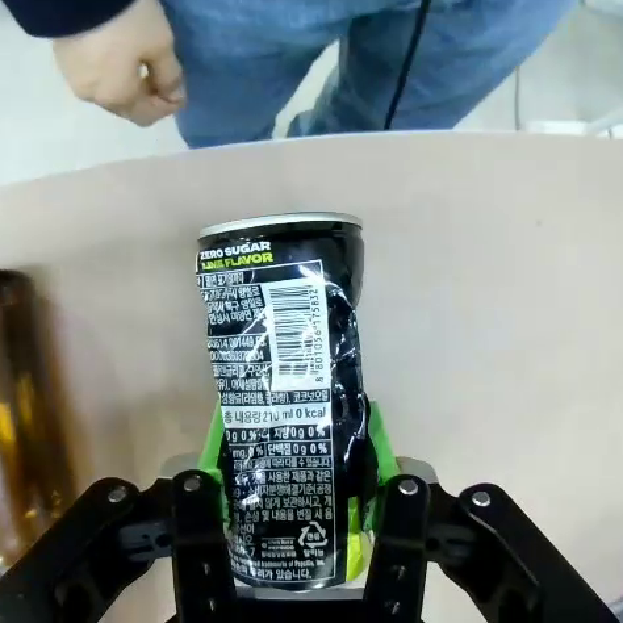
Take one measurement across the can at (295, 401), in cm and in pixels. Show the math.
Physical span ≈ 4.2 cm
Edge pixels: (220, 404), (367, 399)
Apparent span = sqrt((367 - 220)^2 + (404 - 399)^2) = 147 px
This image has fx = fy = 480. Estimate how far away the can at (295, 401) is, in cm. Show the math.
Depth = focal length * physical span / apparent span = 480 * 4.2 / 147 = 13.7 cm
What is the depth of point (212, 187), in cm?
19.2
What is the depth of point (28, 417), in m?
0.156
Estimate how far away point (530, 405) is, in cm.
19.9
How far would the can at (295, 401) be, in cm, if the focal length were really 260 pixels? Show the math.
Depth = focal length * physical span / apparent span = 260 * 4.2 / 147 = 7.4 cm
